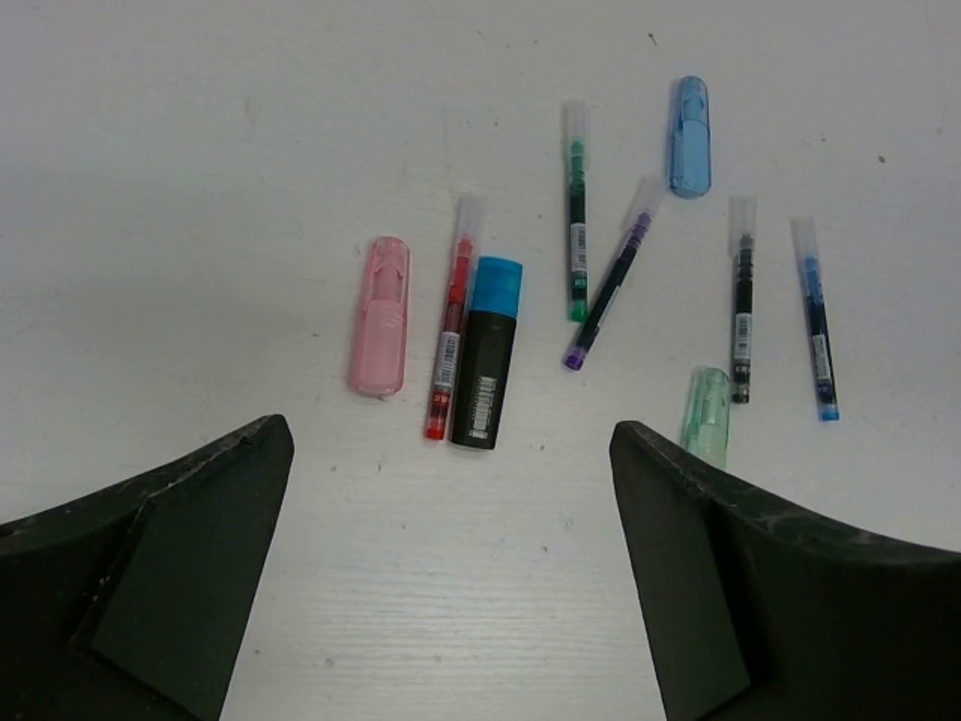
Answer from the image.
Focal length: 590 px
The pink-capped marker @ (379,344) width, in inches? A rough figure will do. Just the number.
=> 1
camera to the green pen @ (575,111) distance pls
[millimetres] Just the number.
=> 373
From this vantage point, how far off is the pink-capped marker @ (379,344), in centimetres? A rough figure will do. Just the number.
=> 30
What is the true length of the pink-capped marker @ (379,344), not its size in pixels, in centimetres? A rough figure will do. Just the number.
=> 9
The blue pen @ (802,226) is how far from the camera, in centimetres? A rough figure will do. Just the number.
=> 41
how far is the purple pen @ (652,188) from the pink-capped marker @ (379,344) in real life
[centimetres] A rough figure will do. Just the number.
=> 21
